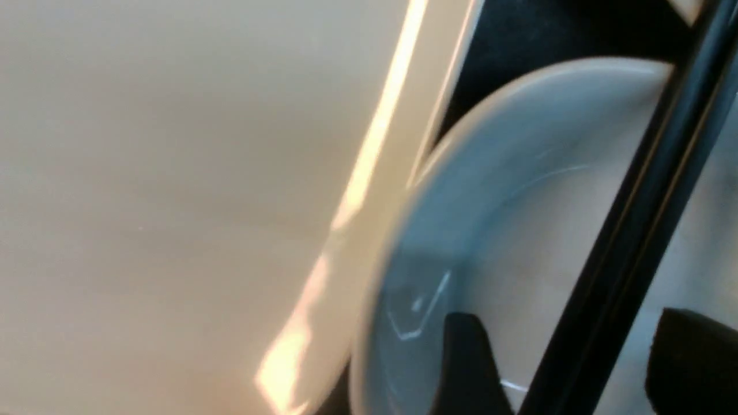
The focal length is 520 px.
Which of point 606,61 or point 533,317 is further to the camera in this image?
point 533,317

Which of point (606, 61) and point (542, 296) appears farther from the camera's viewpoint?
point (542, 296)

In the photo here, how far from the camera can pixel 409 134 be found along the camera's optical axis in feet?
0.45

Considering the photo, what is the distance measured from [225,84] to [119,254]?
5.6 centimetres

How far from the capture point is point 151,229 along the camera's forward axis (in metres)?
0.14

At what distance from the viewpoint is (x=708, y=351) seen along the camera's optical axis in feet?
0.35

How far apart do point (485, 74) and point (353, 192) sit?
0.151 feet

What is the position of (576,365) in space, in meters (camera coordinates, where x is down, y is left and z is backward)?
(0.034, -0.045, -0.121)

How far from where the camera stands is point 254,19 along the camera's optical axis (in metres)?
0.13

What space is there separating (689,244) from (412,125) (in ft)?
0.30

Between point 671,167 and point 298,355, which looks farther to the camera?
point 298,355

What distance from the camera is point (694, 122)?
0.12 meters

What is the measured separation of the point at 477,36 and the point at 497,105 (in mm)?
21

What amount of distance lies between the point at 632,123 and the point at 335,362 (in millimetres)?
103

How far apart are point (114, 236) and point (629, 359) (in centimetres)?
15.5

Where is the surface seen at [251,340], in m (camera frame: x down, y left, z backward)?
(0.036, 0.037, -0.152)

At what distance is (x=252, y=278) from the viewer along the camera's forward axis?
5.76 inches

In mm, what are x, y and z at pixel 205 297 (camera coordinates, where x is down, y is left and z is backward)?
(23, 49, -148)

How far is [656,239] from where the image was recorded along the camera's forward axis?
118mm

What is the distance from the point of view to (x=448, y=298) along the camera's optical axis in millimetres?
148

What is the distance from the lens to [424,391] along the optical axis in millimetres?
150
